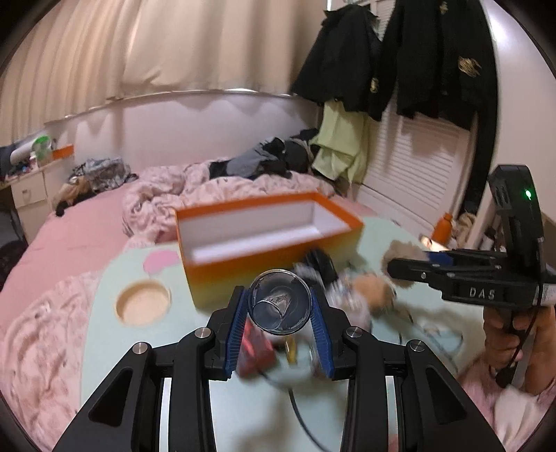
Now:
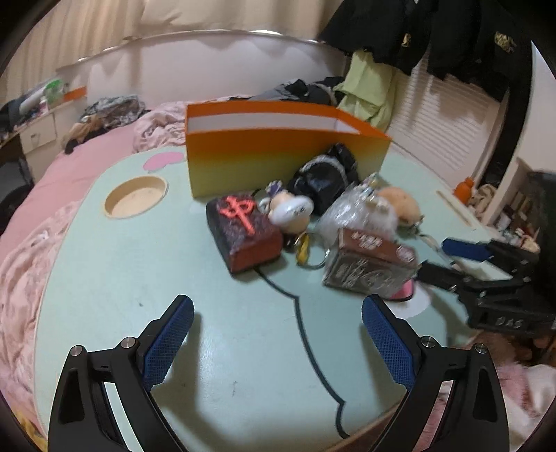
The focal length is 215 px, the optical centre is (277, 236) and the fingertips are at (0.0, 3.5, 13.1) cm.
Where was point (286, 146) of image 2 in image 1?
[270, 260]
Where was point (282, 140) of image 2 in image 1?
[266, 257]
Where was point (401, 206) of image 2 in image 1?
[372, 295]
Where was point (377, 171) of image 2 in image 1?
[354, 252]
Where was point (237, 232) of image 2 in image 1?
[241, 352]
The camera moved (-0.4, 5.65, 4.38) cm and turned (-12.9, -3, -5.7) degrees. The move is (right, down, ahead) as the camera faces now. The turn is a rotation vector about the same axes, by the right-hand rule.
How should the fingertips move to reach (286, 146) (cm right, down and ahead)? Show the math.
Match in image 1: (270, 260)
Lens distortion: too large to triangulate
Depth ~ 18.3 cm
Right of the camera ~ 0.8 cm
Down from the camera ~ -8.2 cm
From the fingertips = (right, down, depth) - fingertips = (0.8, -8.2, 18.3) - (0.0, 3.5, 13.1) = (0.8, -11.7, 5.2) cm
Between the fingers? no
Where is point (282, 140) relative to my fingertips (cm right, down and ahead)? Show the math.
Match in image 1: (266, 257)
Lens distortion: too large to triangulate
Depth ~ 17.7 cm
Right of the camera ~ 0.4 cm
Down from the camera ~ -8.5 cm
From the fingertips = (right, down, depth) - fingertips = (0.4, -8.5, 17.7) - (0.0, 3.5, 13.1) = (0.4, -12.0, 4.6) cm
Between the fingers? no
